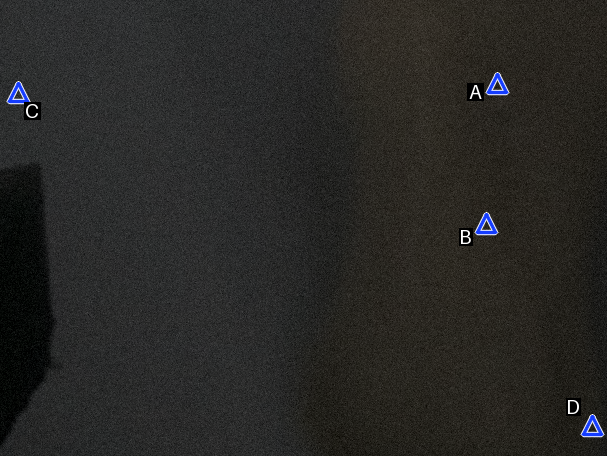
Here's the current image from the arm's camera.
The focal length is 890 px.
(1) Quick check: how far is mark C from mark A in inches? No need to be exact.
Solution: 4
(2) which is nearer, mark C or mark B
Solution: mark B
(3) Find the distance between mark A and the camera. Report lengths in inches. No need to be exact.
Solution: 5
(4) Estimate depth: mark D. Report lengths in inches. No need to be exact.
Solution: 6
